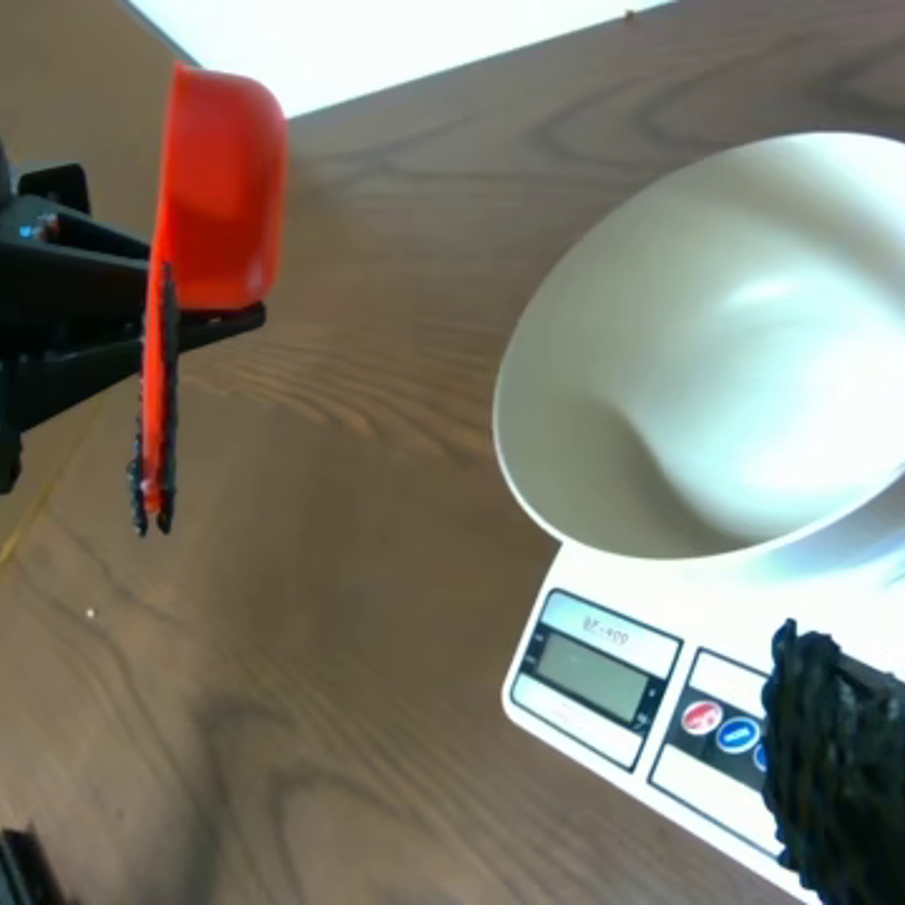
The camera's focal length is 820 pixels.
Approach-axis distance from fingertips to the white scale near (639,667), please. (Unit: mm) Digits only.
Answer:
187
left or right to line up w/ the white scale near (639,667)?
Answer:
right
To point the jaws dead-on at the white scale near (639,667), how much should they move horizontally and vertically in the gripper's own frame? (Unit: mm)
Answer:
120 to the right, 142 down
